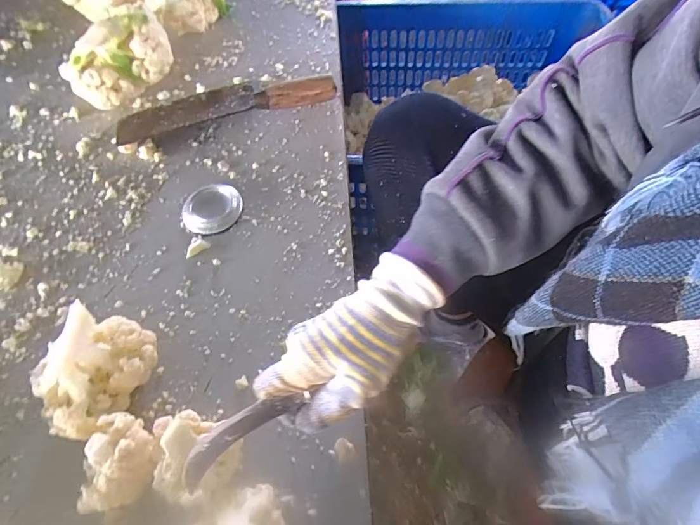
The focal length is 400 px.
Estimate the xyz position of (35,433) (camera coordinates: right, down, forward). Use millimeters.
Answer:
(-263, 143, 338)

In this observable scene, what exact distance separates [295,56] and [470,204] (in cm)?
40.9

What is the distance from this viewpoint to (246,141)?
1.594ft

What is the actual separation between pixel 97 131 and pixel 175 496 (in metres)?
0.444

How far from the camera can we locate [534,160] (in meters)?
0.268

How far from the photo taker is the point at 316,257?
402mm

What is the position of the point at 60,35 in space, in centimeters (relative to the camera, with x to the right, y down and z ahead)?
(-44.1, -34.6, 61.3)

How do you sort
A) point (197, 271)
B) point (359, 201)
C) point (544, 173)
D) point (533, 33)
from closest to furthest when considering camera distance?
1. point (544, 173)
2. point (197, 271)
3. point (359, 201)
4. point (533, 33)

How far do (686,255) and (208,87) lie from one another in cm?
54.6

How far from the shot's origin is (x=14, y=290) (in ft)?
1.324

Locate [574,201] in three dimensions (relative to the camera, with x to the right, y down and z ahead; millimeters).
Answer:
(156, -42, 280)

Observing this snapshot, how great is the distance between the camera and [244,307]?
381 millimetres

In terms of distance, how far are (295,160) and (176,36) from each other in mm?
286

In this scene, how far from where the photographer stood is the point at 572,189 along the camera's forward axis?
0.906 ft

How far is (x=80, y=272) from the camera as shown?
16.12 inches

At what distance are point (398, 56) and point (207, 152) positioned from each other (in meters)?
0.440

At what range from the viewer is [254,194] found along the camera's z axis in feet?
1.460

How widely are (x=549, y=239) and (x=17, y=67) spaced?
73.3cm

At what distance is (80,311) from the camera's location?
11.99 inches

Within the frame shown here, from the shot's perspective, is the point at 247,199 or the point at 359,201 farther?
the point at 359,201

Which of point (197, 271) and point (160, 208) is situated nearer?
point (197, 271)

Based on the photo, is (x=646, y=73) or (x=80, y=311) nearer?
(x=646, y=73)

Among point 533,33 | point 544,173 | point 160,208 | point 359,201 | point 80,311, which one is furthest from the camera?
point 533,33
